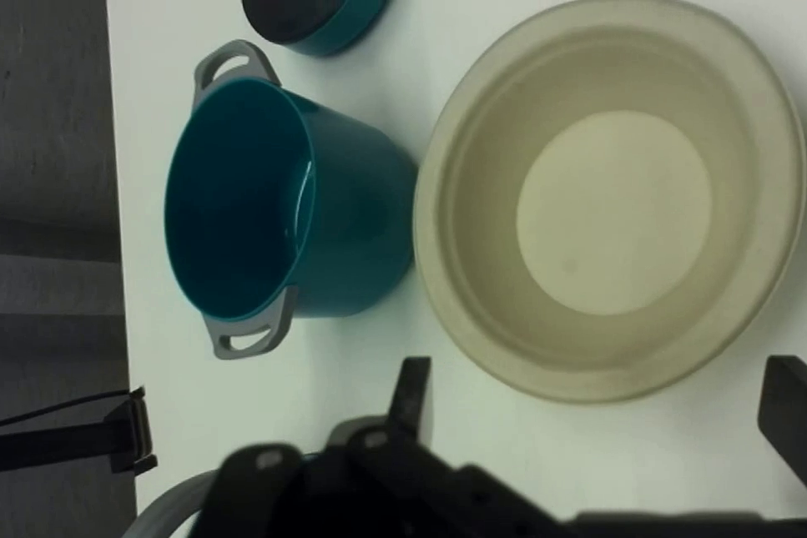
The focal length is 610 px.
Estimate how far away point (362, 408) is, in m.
0.340
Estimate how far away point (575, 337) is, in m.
0.249
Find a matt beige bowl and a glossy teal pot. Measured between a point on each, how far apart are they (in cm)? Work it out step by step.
Matt beige bowl: pixel (613, 212), depth ≈ 26.3 cm
Glossy teal pot: pixel (350, 212), depth ≈ 27.7 cm
Gap across the image ≈ 11.6 cm
Depth gap = 27.7 − 26.3 = 1.4 cm
Distance = √(gap across the image² + depth gap²) = √(11.6² + 1.4²) = 11.7 cm
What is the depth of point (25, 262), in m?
0.596
